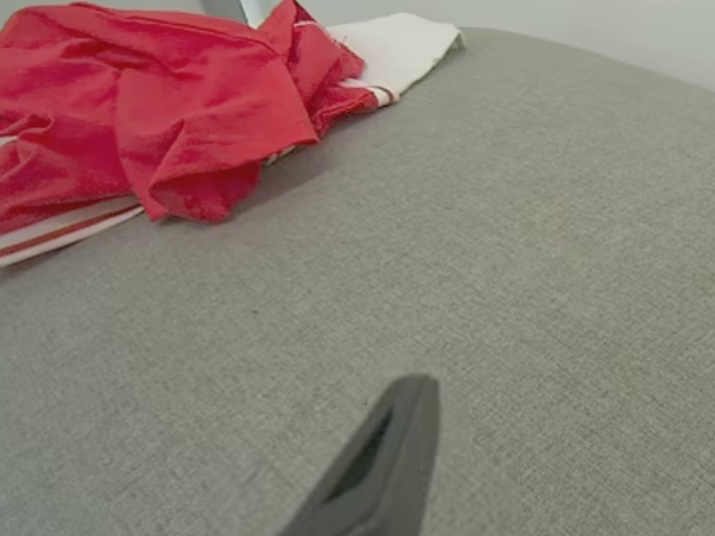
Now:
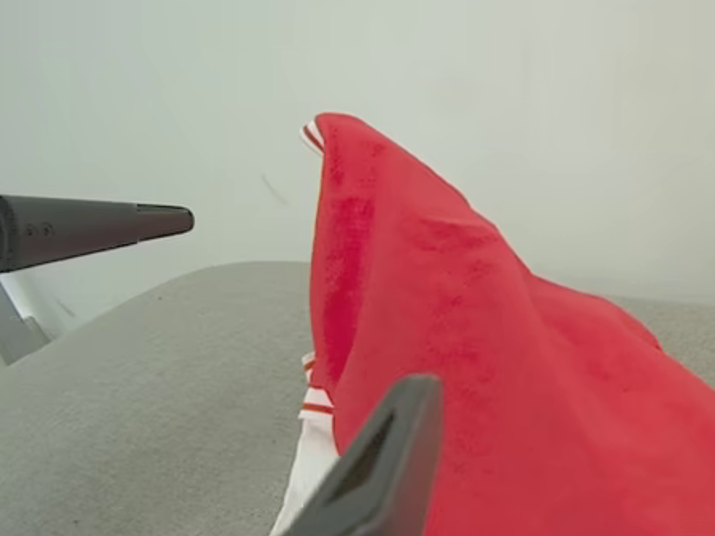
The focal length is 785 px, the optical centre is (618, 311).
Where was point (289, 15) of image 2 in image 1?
out of view
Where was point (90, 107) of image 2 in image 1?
out of view
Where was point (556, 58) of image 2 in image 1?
out of view
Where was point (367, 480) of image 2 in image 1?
on the gripper
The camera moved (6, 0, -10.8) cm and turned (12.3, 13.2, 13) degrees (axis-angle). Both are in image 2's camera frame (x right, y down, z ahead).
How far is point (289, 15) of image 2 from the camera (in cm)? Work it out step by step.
In image 1: out of view, so can't triangulate
Depth by eye ~ 63.8 cm
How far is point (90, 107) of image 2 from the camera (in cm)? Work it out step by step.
In image 1: out of view, so can't triangulate
Depth by eye ~ 78.3 cm
